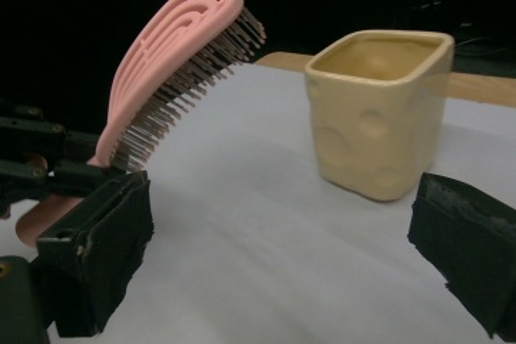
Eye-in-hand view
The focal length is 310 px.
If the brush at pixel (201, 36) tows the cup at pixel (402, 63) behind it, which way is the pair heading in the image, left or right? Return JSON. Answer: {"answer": "left"}
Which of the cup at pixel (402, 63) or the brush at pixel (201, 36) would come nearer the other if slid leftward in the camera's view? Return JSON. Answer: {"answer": "the cup"}
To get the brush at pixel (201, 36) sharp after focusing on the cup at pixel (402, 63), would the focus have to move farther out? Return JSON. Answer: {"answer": "no"}
